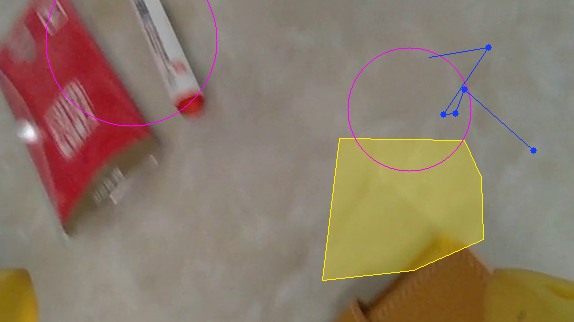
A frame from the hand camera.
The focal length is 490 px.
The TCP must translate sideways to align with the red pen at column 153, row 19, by 5.8 centimetres to the left.
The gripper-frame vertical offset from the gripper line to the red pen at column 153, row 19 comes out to 0.1 centimetres up.
